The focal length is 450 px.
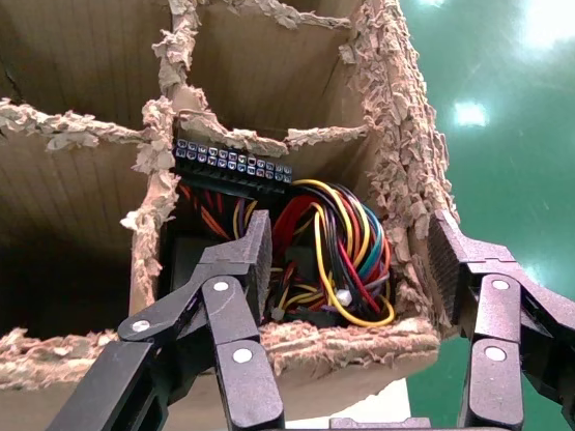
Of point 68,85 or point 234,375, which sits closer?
point 234,375

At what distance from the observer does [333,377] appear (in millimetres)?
143

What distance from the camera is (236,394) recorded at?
81 mm

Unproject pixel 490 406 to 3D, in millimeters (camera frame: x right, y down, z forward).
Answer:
(35, 33, 75)

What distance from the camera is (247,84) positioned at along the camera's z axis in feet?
0.881

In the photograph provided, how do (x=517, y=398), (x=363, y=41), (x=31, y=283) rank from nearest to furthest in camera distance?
(x=517, y=398) < (x=363, y=41) < (x=31, y=283)

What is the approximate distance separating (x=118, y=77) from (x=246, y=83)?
0.235ft

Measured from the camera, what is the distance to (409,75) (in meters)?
0.195

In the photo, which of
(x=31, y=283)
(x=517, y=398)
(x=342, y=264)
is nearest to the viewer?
(x=517, y=398)

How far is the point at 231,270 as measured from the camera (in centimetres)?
12.2

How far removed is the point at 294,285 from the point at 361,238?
38 millimetres

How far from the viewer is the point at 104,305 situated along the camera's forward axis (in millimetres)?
356

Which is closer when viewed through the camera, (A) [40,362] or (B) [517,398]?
(B) [517,398]

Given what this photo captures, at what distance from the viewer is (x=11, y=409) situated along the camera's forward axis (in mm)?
130

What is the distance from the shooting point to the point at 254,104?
28.2 cm

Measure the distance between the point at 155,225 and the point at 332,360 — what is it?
0.074 metres

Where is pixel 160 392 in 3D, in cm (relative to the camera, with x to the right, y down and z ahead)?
(-2.7, 3.8, 10.0)

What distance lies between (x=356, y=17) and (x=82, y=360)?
0.201 m

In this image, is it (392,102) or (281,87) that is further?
(281,87)

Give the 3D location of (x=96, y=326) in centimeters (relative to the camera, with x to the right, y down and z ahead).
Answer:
(-14.3, 8.4, 35.0)

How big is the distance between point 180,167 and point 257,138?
0.036 metres

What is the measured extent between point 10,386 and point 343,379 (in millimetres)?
93

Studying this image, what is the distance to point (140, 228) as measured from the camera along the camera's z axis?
151mm
